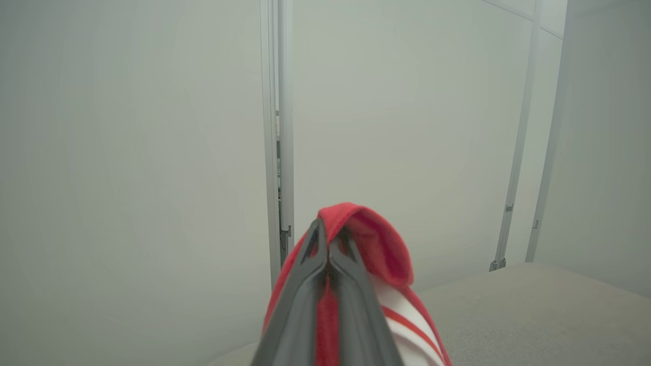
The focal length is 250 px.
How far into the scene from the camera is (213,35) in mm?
535

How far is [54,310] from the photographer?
51.7 centimetres

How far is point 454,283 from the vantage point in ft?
2.169

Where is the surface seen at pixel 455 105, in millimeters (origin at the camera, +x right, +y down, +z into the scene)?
(454, -342, 860)

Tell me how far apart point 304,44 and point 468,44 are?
594mm

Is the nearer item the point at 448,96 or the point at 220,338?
the point at 220,338

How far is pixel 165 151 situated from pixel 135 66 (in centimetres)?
17.5

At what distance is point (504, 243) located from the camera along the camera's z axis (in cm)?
114.3

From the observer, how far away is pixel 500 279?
2.217 feet

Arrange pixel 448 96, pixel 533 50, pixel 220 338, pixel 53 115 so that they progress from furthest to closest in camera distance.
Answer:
pixel 533 50, pixel 448 96, pixel 220 338, pixel 53 115

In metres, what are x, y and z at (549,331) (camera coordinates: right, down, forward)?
(0.433, 0.249, 0.464)

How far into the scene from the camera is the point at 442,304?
568 millimetres

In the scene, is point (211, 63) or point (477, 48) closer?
point (211, 63)

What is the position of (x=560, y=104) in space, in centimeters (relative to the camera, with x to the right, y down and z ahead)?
(84.8, -35.8, 86.6)

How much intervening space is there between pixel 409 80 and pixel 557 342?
73.6cm

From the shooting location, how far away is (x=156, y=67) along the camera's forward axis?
50.8 centimetres

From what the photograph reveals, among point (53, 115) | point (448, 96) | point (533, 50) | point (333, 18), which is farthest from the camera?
point (533, 50)

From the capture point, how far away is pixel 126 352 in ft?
1.966

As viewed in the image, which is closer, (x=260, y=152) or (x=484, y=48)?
(x=260, y=152)

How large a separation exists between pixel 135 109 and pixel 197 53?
0.586 ft

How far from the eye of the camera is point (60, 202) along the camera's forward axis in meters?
0.489

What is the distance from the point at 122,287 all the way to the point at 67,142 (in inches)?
13.26

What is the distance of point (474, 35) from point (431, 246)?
763mm
